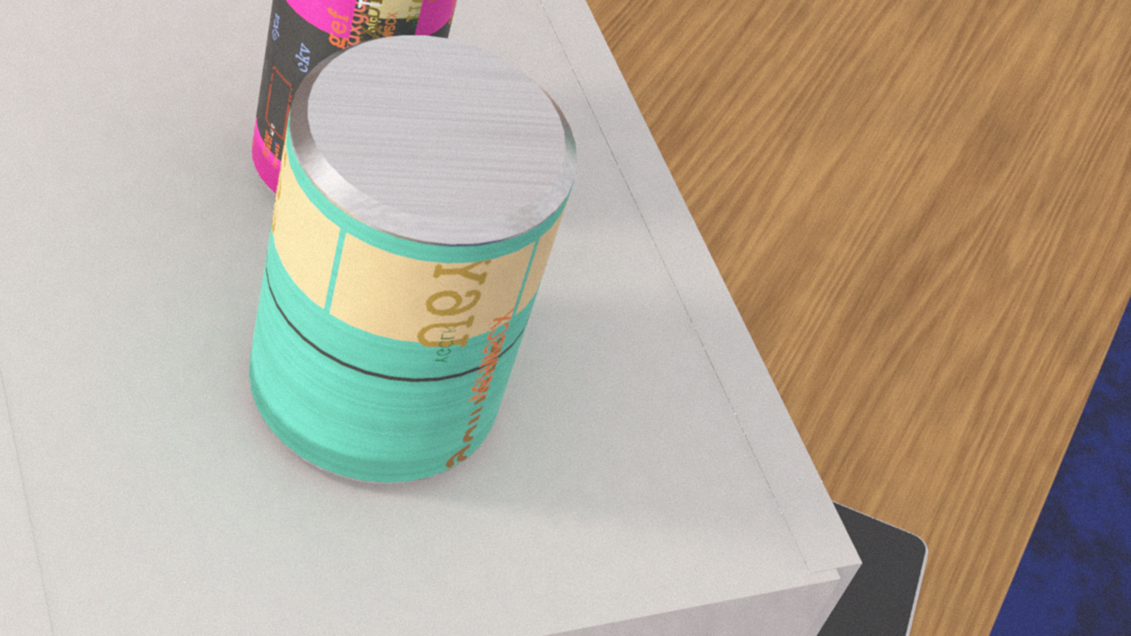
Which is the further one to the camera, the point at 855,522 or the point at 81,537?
the point at 855,522

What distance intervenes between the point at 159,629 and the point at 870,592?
557mm

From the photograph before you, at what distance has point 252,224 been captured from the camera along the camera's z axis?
58.9cm

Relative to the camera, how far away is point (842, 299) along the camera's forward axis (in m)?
1.12

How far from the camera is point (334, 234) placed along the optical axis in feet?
1.52

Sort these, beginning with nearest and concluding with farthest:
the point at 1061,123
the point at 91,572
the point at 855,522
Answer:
the point at 91,572 < the point at 855,522 < the point at 1061,123

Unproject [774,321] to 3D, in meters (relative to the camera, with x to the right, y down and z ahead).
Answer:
(0.121, 0.002, 1.099)

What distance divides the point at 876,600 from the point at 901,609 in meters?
0.01

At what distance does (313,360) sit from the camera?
501mm

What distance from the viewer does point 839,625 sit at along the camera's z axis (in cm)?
96.0

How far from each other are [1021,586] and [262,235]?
1.72 meters

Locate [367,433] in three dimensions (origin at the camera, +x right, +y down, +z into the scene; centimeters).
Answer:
(-5.4, 3.1, 51.4)

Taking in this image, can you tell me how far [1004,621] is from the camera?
2.12 meters

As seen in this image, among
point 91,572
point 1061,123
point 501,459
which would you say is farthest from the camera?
point 1061,123

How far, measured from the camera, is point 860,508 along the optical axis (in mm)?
1024

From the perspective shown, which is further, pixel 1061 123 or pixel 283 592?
pixel 1061 123

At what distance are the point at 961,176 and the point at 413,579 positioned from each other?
0.78 metres

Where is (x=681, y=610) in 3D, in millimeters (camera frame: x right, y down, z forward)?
(33, 83, 533)

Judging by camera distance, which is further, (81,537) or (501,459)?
(501,459)

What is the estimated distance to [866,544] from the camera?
998 mm

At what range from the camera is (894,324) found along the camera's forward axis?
1120 mm

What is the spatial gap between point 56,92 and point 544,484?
0.21m

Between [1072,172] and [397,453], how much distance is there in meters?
0.83
